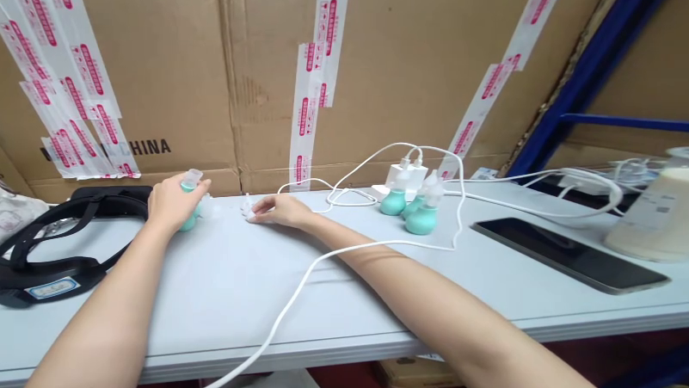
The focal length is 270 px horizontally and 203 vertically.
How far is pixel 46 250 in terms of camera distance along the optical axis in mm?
274

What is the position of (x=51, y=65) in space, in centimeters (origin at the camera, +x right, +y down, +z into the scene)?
(-41.0, -25.4, 29.5)

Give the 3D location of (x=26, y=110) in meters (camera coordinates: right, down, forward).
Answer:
(-0.482, -0.182, 0.299)

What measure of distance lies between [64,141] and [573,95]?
901mm

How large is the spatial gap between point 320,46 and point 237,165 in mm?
280

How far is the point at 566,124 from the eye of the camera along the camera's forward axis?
689mm

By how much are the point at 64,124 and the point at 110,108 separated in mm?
89

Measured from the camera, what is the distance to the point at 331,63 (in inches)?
18.56

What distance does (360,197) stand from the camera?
1.842 feet

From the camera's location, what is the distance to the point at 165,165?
447 millimetres

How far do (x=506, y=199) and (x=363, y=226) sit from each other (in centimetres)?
31.3

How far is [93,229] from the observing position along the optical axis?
1.102 ft

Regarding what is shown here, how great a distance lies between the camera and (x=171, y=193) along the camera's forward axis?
29.4 centimetres

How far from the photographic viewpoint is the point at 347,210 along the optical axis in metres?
0.504

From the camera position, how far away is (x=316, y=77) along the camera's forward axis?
47.4 centimetres

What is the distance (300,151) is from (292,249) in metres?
0.270

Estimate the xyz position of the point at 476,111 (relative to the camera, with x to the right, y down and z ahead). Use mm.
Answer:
(225, -197, 633)
